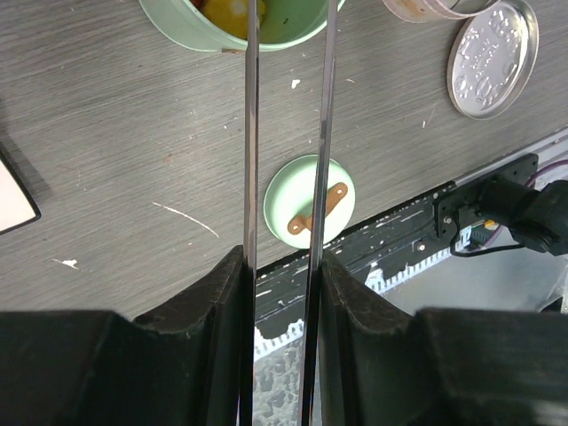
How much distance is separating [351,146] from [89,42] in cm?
27.3

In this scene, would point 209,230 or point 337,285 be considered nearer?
point 337,285

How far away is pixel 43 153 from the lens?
286 millimetres

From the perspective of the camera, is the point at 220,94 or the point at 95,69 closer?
the point at 95,69

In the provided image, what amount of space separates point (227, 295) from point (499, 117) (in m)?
0.53

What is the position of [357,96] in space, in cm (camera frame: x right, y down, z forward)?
(8.0, -13.0, 38.1)

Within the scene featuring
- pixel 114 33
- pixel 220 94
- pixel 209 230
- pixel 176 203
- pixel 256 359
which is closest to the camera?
pixel 114 33

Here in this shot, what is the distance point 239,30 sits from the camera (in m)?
0.29

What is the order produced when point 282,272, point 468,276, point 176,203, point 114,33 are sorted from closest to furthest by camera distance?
point 114,33 → point 176,203 → point 282,272 → point 468,276

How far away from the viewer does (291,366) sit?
50.7 centimetres

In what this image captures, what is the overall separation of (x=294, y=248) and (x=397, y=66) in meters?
0.24

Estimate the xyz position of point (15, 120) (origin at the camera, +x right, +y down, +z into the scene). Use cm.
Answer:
(-21.1, -7.4, 27.0)

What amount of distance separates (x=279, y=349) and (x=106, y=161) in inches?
12.96

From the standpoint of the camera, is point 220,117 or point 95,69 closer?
point 95,69

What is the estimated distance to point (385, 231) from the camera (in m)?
0.48

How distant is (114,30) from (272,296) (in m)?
0.33

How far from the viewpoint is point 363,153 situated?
0.41m

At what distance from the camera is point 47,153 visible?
28.7cm

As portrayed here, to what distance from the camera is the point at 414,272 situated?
0.54 metres

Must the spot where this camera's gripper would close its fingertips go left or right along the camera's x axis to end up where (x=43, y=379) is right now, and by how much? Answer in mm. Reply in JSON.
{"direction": "left", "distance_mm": 19}

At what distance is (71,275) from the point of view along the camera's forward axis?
13.16 inches

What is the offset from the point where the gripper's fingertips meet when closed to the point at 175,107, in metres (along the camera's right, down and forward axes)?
(-0.096, -0.114, 0.163)

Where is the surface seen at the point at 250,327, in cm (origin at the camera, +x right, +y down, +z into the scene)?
(-1.2, 4.1, 12.6)

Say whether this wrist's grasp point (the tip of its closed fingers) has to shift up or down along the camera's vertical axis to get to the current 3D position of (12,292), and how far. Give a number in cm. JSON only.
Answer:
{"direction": "down", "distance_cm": 5.5}

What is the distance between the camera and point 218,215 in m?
0.37

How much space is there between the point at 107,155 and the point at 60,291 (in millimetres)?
145

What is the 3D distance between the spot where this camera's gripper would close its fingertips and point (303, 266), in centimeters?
30.2
